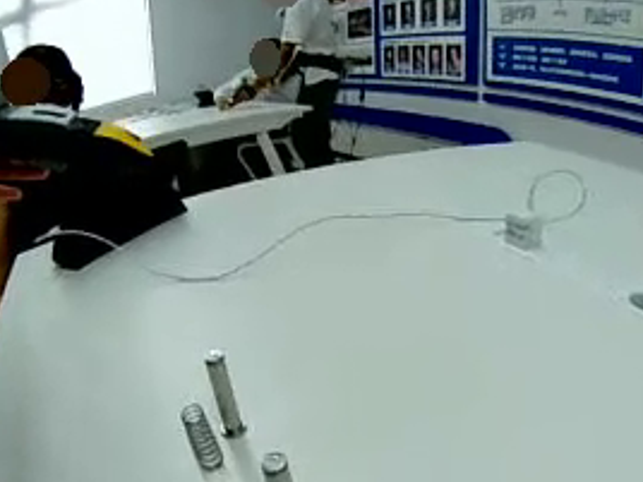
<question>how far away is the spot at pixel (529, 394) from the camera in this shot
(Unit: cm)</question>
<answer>roughly 30.2 cm</answer>
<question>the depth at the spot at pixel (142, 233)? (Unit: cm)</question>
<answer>roughly 73.6 cm</answer>
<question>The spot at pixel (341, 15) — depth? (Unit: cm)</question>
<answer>roughly 415.1 cm</answer>
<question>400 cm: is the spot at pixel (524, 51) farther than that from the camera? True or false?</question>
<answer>false</answer>
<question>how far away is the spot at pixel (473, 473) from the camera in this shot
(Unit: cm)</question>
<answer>roughly 24.4 cm</answer>
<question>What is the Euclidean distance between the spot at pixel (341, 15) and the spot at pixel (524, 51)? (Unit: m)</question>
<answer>roughly 2.081 m</answer>
